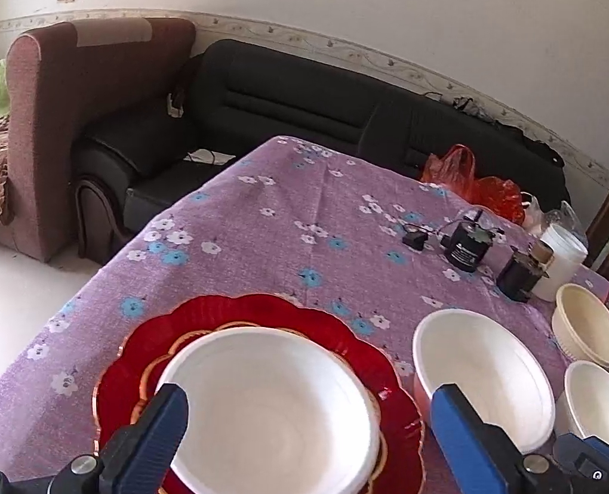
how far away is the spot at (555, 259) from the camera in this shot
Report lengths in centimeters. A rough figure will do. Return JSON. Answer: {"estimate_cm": 48}
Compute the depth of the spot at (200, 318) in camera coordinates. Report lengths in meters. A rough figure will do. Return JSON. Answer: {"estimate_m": 0.26}
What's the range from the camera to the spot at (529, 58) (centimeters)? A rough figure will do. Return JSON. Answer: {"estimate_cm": 136}
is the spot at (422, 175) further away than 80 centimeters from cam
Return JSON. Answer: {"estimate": true}
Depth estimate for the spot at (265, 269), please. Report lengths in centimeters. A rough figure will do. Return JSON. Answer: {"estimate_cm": 38}
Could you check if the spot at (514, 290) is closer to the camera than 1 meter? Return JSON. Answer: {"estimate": true}
